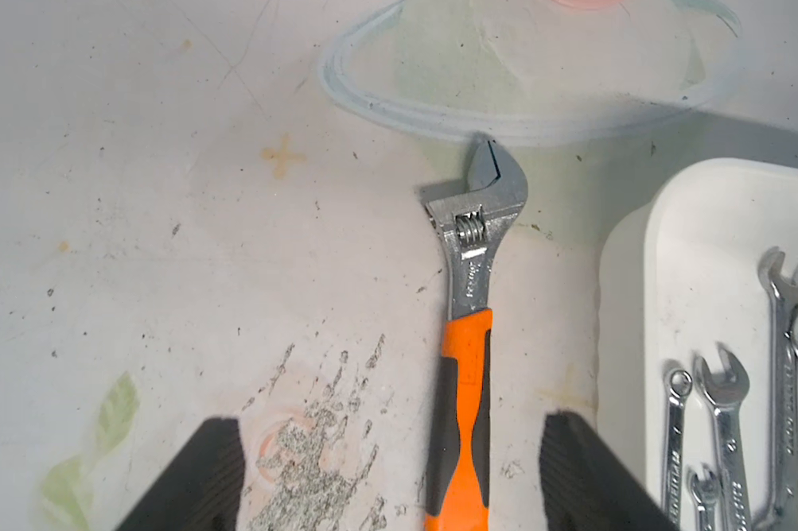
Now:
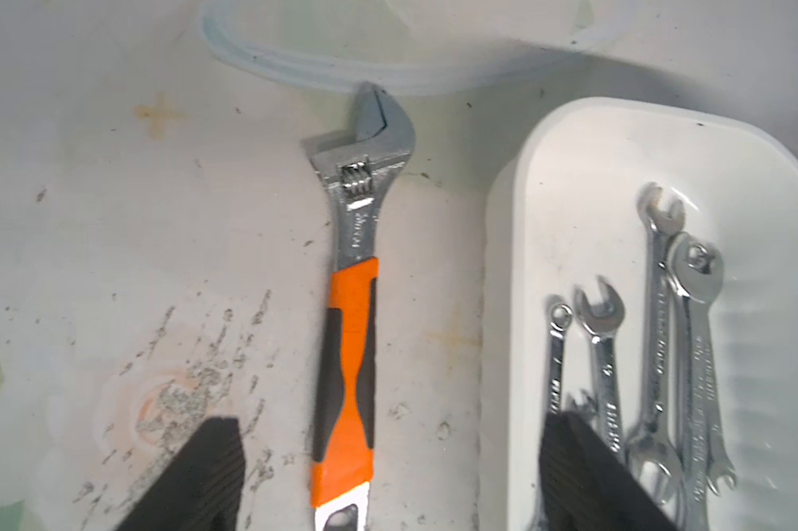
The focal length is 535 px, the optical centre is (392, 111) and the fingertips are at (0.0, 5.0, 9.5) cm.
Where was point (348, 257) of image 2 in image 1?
[463, 307]
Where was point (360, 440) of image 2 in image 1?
[475, 497]
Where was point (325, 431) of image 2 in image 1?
[441, 484]
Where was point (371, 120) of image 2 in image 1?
[484, 170]
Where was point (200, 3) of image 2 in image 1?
[322, 52]
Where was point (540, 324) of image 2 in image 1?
[658, 390]
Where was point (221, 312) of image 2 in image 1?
[338, 354]
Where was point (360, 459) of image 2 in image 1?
[475, 517]
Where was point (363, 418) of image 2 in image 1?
[478, 474]
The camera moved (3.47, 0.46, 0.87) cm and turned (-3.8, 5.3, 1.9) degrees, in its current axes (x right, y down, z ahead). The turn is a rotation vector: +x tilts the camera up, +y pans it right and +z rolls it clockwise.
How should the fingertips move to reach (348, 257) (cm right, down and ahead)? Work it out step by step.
Same point in image 1: (463, 307)
Lens distortion: small
With the camera's turn undone = (463, 307) rotated by (3.8, -5.3, -1.9) degrees = (418, 265)
Shift in x = 418 − 348 = 70 px
Pixels from centre = 418 − 392 = 26 px
Depth = (focal length × move right − pixels from centre × move ahead) ÷ shift = (535 × 3.47 − 26 × 0.87) ÷ 70 = (1856.45 − 22.62) ÷ 70 = 1833.83 ÷ 70 = 26.2 cm
Right of the camera ≈ -2.1 cm
Down from the camera ≈ 6.7 cm
From the fingertips = (right, down, depth) − fingertips = (-2.1, 6.7, 26.2) − (0.0, 5.0, 9.5) = (-2.1, 1.7, 16.7) cm
Between the fingers? no
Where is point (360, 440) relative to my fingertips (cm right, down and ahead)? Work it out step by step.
Same point in image 1: (475, 497)
Lens distortion: small
With the camera's turn undone = (475, 497) rotated by (3.8, -5.3, -1.9) degrees = (434, 440)
Shift in x = 434 − 360 = 74 px
Pixels from centre = 434 − 392 = 42 px
Depth = (focal length × move right − pixels from centre × move ahead) ÷ shift = (535 × 3.47 − 42 × 0.87) ÷ 74 = (1856.45 − 36.54) ÷ 74 = 1819.91 ÷ 74 = 24.6 cm
Right of the camera ≈ -1.5 cm
Down from the camera ≈ 14.1 cm
From the fingertips = (right, down, depth) − fingertips = (-1.5, 14.1, 24.6) − (0.0, 5.0, 9.5) = (-1.5, 9.1, 15.1) cm
Between the fingers? no
